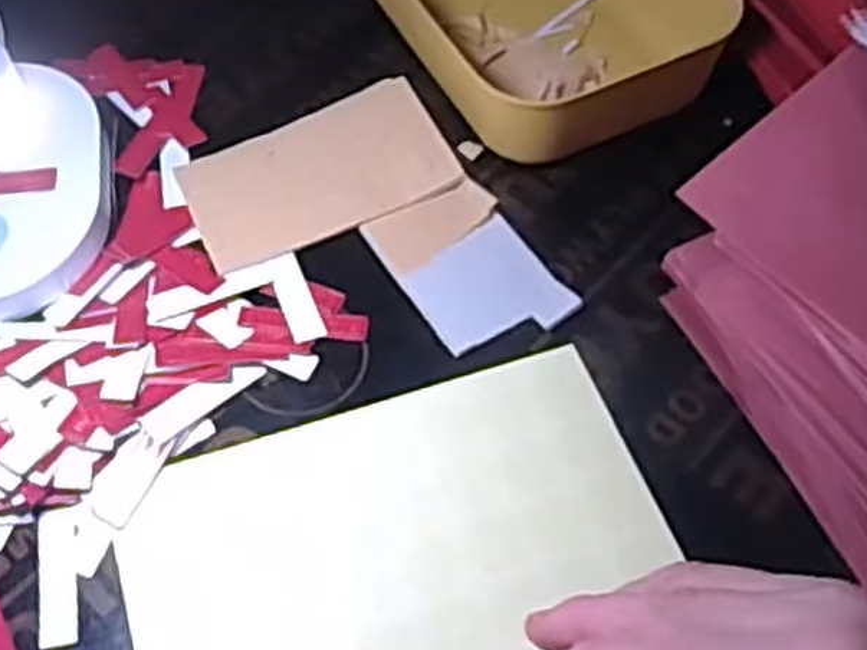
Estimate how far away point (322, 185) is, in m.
0.531
